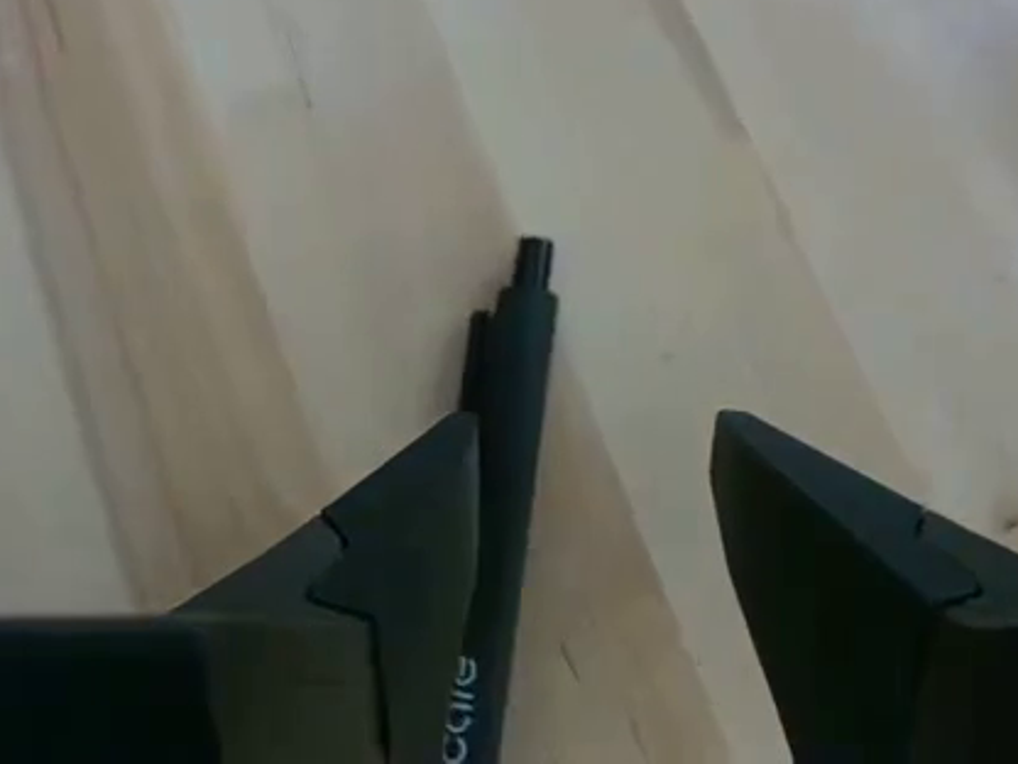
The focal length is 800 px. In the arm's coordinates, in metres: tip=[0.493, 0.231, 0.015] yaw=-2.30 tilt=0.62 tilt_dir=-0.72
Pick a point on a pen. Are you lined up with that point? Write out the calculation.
Pen: pixel (502, 471)
Going straight down, the gripper lands at: (605, 468)
Gap right in the image ≈ -0.016 m
Gap up in the image ≈ -0.001 m
Image right, in the arm's axes = (cos(yaw), sin(yaw)) = (cos(-2.30), sin(-2.30)) = (-0.666, -0.746)
Image up, in the arm's axes = (-sin(yaw), cos(yaw)) = (0.746, -0.666)
Move = gap right * image right + gap up * image up = -0.016 * (-0.666, -0.746) + (-0.001) * (0.746, -0.666) = (0.010, 0.013) m
New position = tip + move = (0.493, 0.231) + (0.010, 0.013) = (0.503, 0.244) m
Length of the move = sqrt(0.010^2 + 0.013^2) = 0.016 m
Lined up (within 0.02 m)? 0.016 < 0.02, so yes
